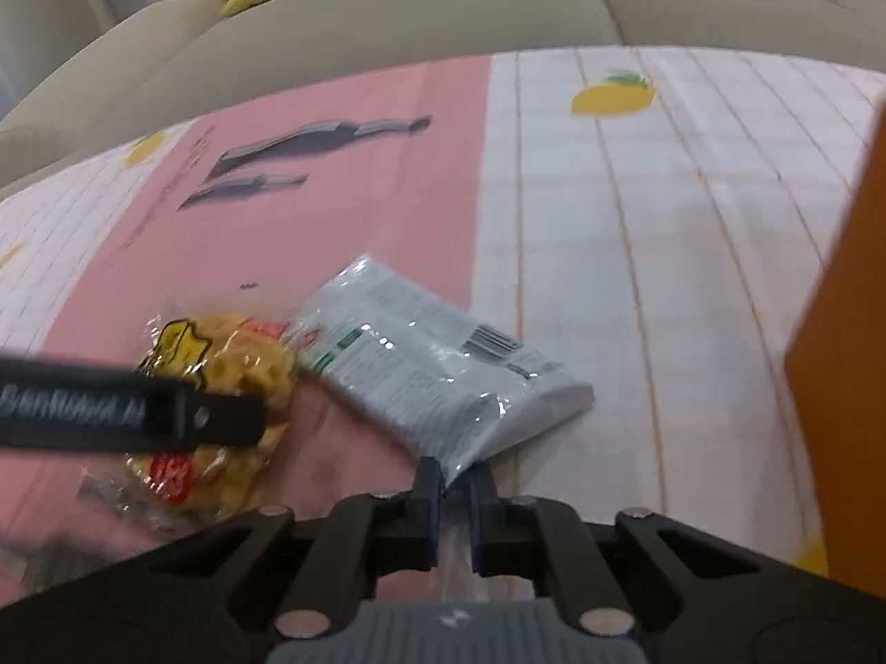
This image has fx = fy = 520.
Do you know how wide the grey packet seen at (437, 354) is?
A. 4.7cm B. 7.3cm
A.
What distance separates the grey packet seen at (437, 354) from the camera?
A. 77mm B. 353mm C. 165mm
C.
